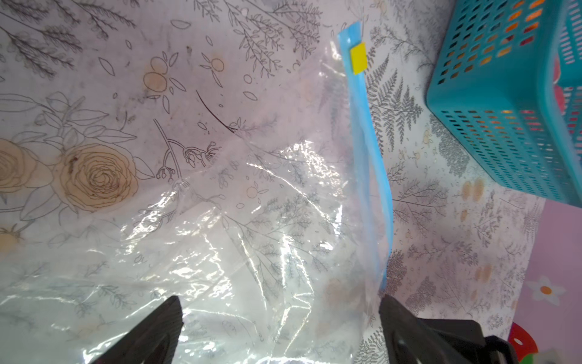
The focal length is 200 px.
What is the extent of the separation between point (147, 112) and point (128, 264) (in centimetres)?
9.4

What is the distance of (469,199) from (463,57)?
22.1 centimetres

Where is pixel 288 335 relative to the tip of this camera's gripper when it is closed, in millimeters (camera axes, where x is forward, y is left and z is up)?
(108, -7, -82)

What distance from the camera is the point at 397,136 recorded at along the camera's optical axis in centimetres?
23.8

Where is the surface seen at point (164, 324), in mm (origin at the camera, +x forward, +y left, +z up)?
(80, 46, -49)

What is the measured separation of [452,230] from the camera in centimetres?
32.1

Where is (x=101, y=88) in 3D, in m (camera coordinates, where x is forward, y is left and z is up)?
(0.118, 0.105, 0.056)

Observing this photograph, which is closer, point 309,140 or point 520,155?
point 309,140

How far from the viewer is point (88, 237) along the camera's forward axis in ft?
0.406

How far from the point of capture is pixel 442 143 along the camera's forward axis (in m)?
0.281

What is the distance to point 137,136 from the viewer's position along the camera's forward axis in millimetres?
129

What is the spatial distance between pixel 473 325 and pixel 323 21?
296 mm

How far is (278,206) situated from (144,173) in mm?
101

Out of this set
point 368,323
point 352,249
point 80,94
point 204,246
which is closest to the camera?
point 80,94

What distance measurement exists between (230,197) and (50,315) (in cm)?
12.3

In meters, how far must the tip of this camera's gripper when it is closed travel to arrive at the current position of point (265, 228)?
0.086

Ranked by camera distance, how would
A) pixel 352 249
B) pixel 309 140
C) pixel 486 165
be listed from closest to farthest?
1. pixel 309 140
2. pixel 352 249
3. pixel 486 165

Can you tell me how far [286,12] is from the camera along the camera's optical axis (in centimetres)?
16.2

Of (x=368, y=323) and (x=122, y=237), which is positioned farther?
(x=368, y=323)

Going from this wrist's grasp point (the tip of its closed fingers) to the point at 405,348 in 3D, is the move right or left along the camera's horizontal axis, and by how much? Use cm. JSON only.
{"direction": "right", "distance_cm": 4.7}

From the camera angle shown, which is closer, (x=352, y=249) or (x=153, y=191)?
(x=153, y=191)

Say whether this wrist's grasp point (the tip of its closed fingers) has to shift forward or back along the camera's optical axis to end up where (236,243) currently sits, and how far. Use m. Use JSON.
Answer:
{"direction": "forward", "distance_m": 0.072}

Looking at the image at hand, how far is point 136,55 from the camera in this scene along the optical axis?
12.4cm

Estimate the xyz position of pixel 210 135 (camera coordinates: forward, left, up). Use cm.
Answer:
(14.8, 5.2, 3.7)

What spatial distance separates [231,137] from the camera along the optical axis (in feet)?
0.507

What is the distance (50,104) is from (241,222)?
5.01 inches

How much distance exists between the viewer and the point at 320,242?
0.673ft
